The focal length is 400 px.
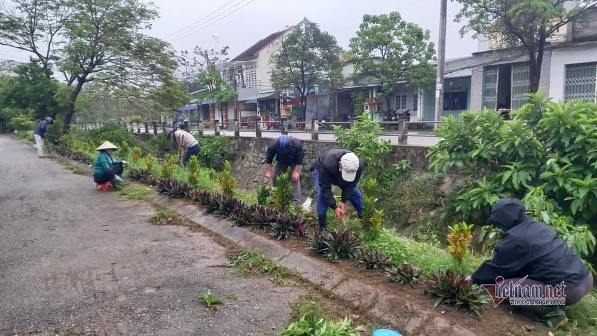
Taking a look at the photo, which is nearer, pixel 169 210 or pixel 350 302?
pixel 350 302

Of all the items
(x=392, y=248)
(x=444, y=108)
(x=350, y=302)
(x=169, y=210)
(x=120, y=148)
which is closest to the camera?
(x=350, y=302)

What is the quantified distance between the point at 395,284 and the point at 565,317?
1404 mm

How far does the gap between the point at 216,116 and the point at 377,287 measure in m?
37.0

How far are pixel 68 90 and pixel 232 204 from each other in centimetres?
1735

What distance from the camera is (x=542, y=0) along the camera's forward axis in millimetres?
12734

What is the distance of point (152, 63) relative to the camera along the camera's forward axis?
59.4 ft

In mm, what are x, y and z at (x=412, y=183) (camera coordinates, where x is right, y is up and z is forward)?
(2537, -339, 8844)

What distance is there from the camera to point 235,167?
1581cm

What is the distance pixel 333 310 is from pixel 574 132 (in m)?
4.17

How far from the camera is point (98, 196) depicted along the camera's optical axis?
8.70 metres

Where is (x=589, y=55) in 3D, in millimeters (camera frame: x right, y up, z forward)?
(10502, 4055, 14367)

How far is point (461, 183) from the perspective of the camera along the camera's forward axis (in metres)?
7.69

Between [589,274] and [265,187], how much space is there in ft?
14.9

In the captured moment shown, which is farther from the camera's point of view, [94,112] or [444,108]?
[94,112]

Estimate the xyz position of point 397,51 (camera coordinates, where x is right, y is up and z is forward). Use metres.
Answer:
(5.07, 5.95, 20.31)

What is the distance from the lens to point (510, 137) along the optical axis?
5.86 metres

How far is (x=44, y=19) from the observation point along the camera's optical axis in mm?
19984

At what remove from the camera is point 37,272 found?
4449 millimetres

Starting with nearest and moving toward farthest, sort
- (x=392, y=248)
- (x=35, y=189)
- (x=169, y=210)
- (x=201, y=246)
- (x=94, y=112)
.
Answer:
(x=392, y=248) < (x=201, y=246) < (x=169, y=210) < (x=35, y=189) < (x=94, y=112)

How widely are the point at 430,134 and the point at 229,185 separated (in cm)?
497

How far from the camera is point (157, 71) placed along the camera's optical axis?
18297 millimetres

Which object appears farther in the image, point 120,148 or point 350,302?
point 120,148
